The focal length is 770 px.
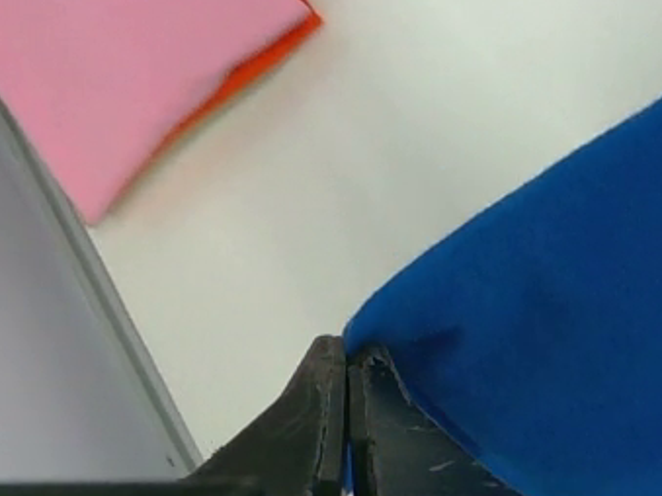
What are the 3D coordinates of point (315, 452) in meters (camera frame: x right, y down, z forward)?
(-0.002, 0.024, 0.088)

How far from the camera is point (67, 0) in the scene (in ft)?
1.918

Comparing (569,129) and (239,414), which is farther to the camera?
(239,414)

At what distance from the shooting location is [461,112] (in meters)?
0.510

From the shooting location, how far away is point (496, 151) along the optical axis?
49.8 centimetres

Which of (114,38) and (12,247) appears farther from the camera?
(12,247)

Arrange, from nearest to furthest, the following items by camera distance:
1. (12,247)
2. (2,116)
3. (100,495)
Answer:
(100,495) < (12,247) < (2,116)

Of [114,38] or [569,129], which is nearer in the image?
[569,129]

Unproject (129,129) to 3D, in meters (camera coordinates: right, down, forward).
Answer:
(-0.144, -0.085, 0.551)

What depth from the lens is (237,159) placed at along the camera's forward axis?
58.4cm

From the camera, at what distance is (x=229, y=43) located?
52.9 centimetres

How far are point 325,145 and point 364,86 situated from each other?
50mm

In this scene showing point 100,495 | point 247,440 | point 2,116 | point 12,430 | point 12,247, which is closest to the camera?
point 100,495

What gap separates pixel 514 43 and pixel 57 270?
435 mm

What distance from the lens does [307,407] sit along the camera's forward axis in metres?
0.104

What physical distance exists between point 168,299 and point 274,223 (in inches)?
4.31

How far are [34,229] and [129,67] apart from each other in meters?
0.218

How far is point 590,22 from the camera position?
0.478 m

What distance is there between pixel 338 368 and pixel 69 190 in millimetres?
496

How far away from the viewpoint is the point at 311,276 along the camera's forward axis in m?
0.549

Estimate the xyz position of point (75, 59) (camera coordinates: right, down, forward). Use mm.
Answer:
(-192, -142, 576)

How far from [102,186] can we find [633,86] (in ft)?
1.218

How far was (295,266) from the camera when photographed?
55.5 cm
